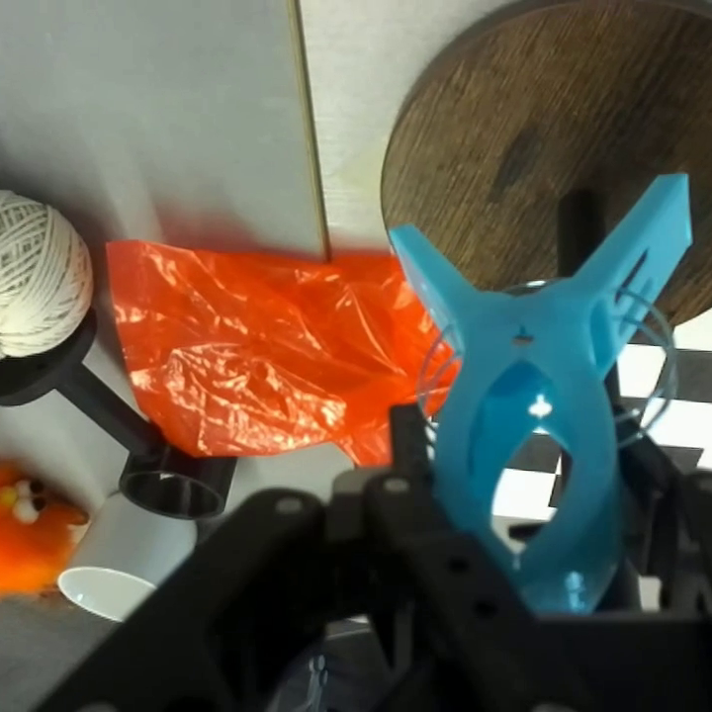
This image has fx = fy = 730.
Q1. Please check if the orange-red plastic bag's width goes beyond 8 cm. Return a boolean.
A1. True

